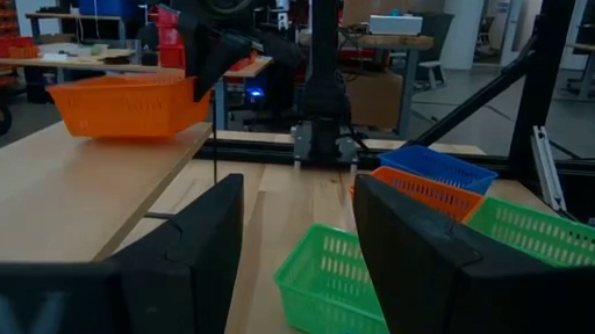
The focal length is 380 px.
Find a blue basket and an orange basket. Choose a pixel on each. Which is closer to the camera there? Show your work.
Blue basket: pixel (414, 159), depth ≈ 69.2 cm
Orange basket: pixel (114, 107), depth ≈ 38.6 cm
Depths: 38.6 < 69.2
Closer: orange basket
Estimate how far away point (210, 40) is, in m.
0.395
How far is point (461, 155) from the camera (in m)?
0.789
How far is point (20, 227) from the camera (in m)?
0.261
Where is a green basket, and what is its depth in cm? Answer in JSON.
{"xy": [321, 277], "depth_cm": 43.3}
